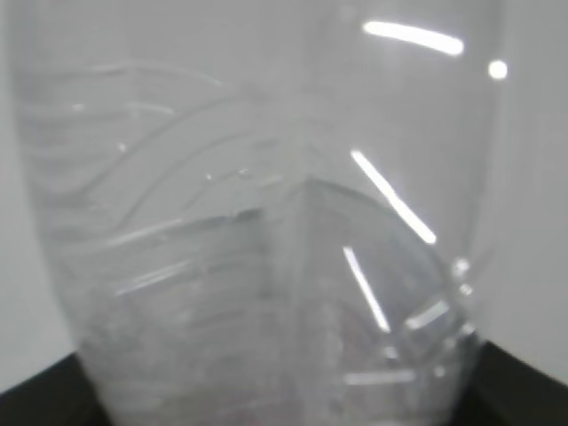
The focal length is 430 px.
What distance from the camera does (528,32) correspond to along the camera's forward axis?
0.337 metres

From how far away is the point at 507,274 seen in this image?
31.3cm

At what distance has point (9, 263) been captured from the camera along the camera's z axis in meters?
0.352

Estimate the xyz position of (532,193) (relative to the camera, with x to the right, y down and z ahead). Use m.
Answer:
(0.179, -0.002, 0.319)

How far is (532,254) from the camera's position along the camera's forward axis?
314 mm

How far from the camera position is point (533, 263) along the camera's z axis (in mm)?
313

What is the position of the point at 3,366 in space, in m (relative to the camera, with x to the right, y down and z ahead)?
(-0.220, 0.132, 0.340)

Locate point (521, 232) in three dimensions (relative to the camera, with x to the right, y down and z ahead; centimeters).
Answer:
(17.0, 2.5, 31.7)

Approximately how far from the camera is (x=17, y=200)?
360 millimetres

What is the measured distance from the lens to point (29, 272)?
1.200 feet

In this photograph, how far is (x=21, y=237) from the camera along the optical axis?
1.186ft

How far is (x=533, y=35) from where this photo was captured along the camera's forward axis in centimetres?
33.6
